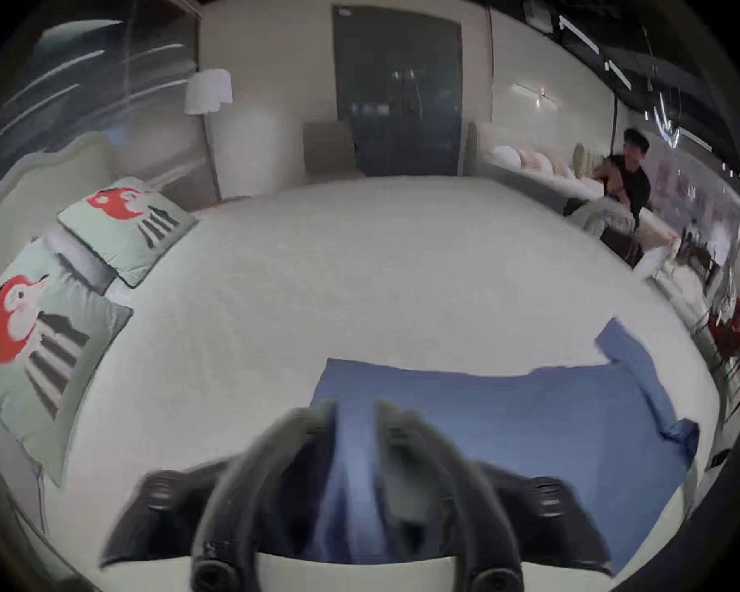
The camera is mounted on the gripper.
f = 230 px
| the point at column 221, row 158 depth from viewpoint | 1.8 m. |
| range the point at column 483, row 138 to the point at column 221, row 158 | 2.9 m. |
| depth order the point at column 480, row 380 vs the point at column 362, row 120 - farther | The point at column 362, row 120. |
| farther from lens, the point at column 206, row 159 or the point at column 365, row 137 | The point at column 365, row 137. |
| depth at the point at column 211, row 229 | 0.7 m. |
| the point at column 483, row 138 range from camera | 2.1 m. |
